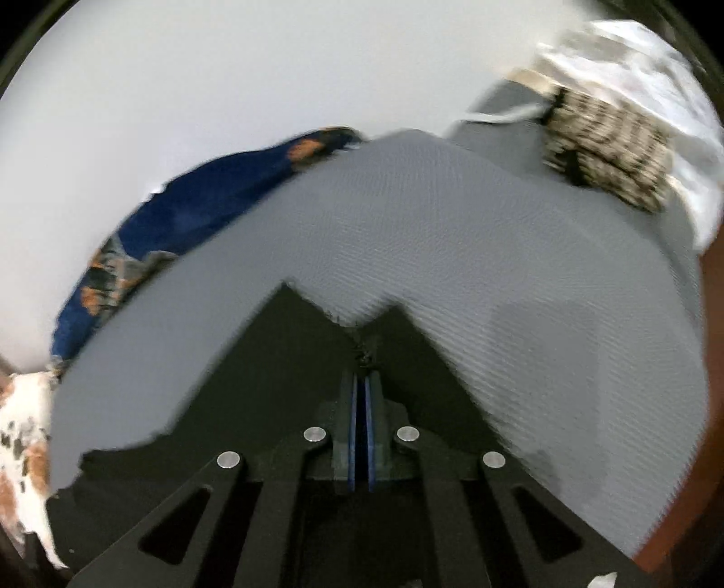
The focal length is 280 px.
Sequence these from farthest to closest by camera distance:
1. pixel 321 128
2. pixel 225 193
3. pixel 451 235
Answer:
pixel 321 128
pixel 225 193
pixel 451 235

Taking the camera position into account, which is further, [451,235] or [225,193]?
[225,193]

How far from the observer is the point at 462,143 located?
0.44 m

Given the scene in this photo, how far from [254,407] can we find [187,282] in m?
0.27

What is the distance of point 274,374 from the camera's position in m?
0.21

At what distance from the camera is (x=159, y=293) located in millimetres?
386

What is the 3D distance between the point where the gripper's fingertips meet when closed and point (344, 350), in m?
0.06

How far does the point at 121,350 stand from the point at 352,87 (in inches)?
24.50

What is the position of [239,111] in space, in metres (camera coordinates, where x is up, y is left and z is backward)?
(0.336, 0.207, -0.358)

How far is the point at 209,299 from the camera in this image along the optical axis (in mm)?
318

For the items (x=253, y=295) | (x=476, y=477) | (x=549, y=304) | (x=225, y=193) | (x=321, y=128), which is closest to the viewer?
(x=476, y=477)

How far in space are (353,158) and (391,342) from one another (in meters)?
0.33

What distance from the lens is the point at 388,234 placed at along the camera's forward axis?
0.27 metres

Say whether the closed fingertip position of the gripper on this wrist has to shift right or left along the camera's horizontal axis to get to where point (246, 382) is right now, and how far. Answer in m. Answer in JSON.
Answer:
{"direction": "left", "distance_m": 0.098}

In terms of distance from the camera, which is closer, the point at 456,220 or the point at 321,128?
the point at 456,220

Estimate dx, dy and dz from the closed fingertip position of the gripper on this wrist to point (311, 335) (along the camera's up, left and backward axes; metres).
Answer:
(0.015, 0.038, -0.085)

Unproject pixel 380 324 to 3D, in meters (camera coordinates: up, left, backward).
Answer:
(-0.013, -0.016, -0.216)

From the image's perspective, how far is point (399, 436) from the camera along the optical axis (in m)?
0.08

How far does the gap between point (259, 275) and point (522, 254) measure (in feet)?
0.90

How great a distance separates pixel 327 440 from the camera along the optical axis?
7.9cm

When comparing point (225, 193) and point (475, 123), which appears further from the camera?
point (475, 123)

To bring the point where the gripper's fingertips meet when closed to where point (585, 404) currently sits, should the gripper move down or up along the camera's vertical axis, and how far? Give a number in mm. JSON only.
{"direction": "down", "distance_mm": 27}

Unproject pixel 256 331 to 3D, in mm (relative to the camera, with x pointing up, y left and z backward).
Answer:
(-23, 98, -254)

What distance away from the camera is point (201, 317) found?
305 millimetres

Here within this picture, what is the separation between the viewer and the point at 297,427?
6.69 inches

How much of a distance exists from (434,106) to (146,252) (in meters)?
0.61

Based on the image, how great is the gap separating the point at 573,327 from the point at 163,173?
0.62m
